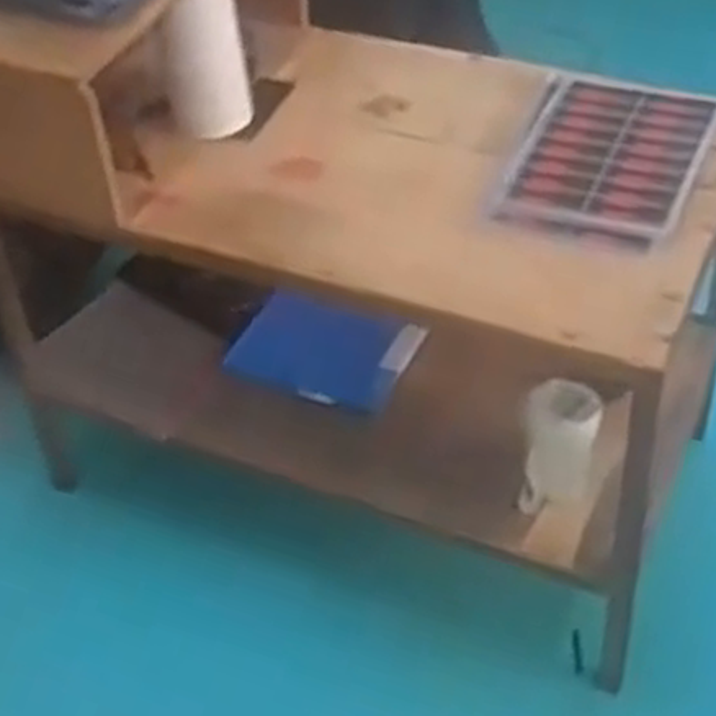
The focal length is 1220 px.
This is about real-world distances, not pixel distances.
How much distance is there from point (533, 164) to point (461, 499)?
413mm

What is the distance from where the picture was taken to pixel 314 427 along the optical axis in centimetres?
162.3

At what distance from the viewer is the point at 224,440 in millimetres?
1644

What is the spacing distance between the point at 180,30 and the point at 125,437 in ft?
1.98

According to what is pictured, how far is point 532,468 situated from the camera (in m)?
1.47

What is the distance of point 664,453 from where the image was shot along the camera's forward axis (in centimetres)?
155.0

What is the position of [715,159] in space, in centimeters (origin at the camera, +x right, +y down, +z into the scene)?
(39.9, -22.4, 137.7)

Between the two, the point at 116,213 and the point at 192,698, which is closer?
the point at 116,213

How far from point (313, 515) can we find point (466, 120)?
1.927ft

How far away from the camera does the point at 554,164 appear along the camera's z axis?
138.7 cm

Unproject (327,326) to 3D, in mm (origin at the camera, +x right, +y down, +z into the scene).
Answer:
(-42, -44, 1653)

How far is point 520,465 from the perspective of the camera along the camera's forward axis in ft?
4.83

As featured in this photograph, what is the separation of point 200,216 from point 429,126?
0.31 metres

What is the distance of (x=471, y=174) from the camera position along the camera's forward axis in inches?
55.28

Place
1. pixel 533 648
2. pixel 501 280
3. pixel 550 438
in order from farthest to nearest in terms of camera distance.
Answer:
pixel 533 648 > pixel 550 438 > pixel 501 280

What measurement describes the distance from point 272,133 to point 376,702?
76.2cm

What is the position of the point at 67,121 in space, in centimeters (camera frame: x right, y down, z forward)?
(-31.2, -25.4, 128.1)

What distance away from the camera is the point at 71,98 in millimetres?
1268

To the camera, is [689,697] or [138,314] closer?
[689,697]

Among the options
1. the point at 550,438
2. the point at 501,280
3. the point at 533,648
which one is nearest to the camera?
the point at 501,280

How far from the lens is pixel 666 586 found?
1.69 metres

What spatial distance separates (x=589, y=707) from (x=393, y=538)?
32.6 cm

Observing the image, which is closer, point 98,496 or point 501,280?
point 501,280
